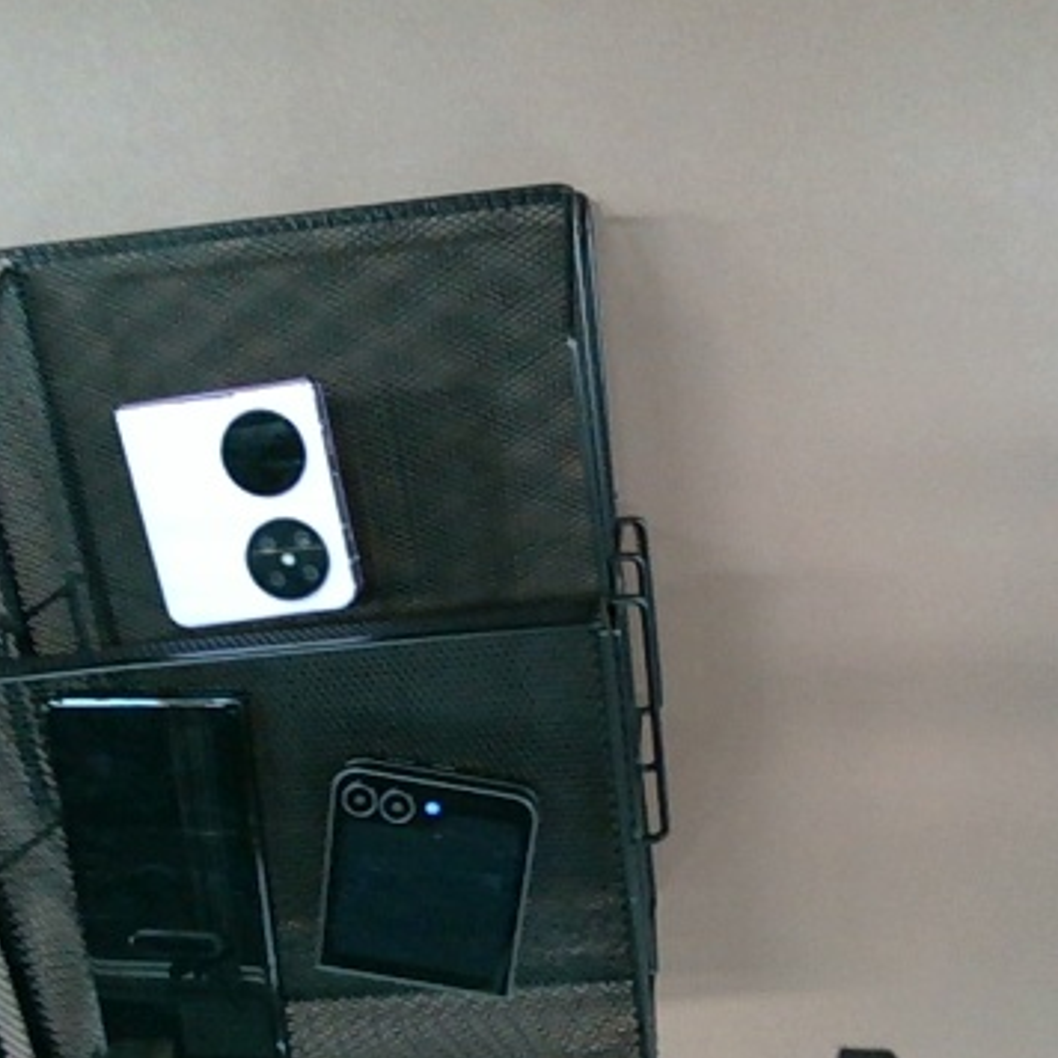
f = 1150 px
Picture this frame reflected across its horizontal center line. On which side of the lilac-white phone at (236,506), right or left, does the folded phone at (417,875) land?
right
Interpolating halfway from the folded phone at (417,875) toward the lilac-white phone at (236,506), is the new point to the left or right of where you started?
left
